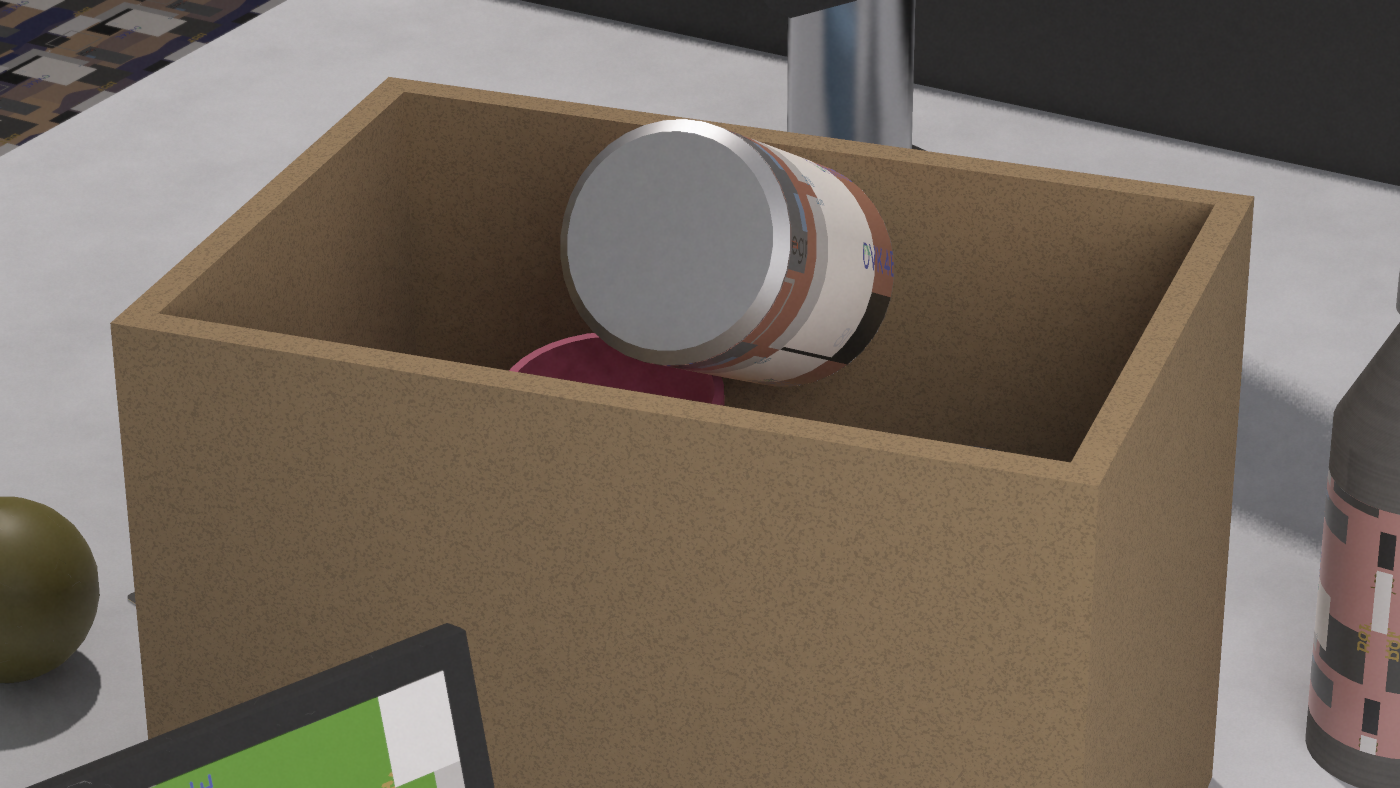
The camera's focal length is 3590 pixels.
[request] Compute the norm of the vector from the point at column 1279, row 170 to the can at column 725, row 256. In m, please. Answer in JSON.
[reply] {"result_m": 0.7}
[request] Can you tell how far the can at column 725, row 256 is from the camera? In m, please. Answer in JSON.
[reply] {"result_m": 1.1}
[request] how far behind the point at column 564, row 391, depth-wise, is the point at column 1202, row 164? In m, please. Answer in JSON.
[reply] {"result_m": 0.7}
